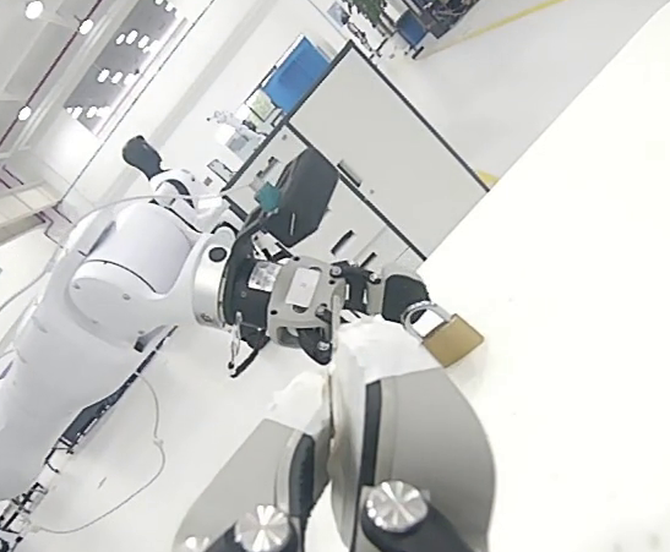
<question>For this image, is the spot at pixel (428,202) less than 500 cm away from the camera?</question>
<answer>Yes.</answer>
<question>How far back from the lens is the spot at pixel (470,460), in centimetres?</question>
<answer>9.7 cm.</answer>
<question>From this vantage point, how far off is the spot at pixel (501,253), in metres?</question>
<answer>0.552 m.</answer>
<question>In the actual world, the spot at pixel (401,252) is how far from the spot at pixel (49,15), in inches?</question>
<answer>212.0 in.</answer>
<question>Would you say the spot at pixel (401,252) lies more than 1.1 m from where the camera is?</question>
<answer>Yes.</answer>
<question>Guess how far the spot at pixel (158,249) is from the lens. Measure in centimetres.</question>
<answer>49.1 cm.</answer>
